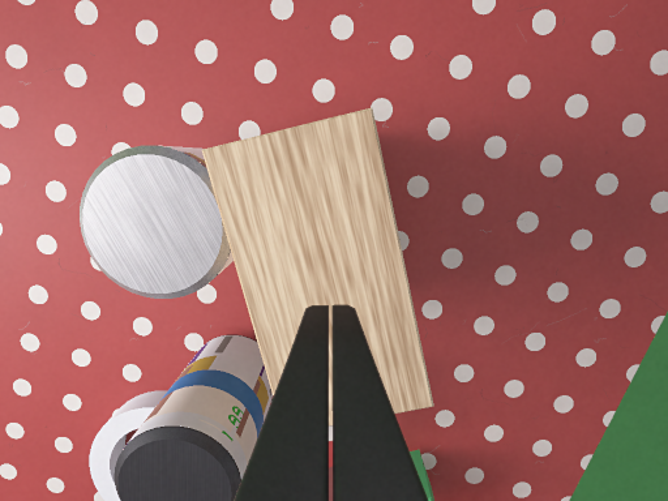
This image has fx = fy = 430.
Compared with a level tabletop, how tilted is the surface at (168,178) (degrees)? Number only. 0
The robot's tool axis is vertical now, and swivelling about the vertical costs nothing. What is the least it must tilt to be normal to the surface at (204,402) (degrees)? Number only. 90
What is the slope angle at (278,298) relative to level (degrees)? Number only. 0
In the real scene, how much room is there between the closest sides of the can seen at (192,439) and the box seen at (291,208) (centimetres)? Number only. 5.1
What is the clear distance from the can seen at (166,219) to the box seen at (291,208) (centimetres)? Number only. 1.0
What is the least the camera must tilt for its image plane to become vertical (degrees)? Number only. 78
